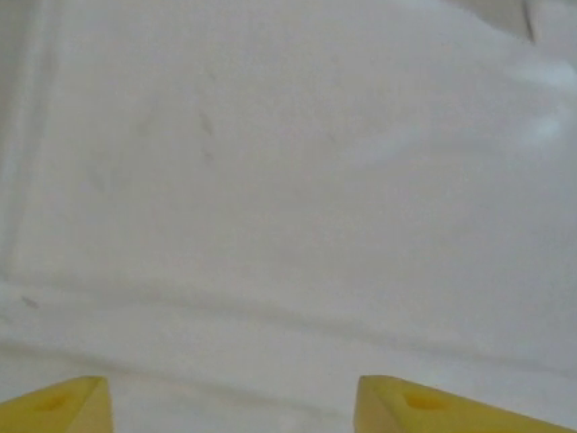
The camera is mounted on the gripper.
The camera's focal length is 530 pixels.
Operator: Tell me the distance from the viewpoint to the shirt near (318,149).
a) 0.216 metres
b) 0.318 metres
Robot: b
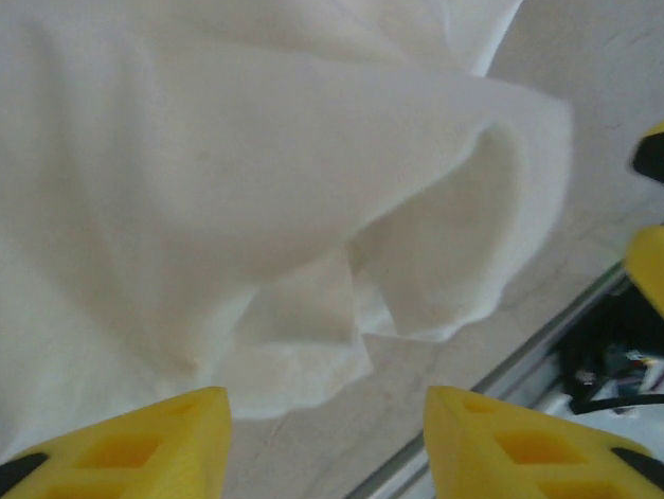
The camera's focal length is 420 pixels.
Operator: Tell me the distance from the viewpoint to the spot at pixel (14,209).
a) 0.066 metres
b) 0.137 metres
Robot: b
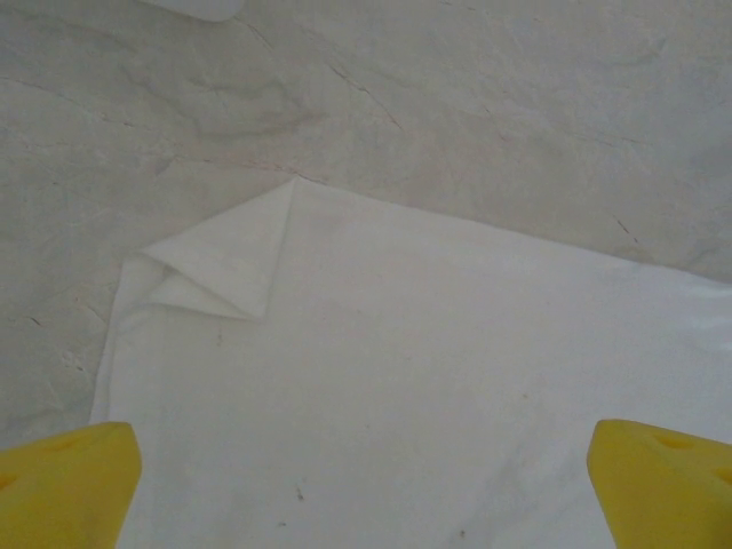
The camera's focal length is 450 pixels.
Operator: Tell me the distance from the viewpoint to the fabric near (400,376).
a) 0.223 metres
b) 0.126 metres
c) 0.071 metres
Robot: a
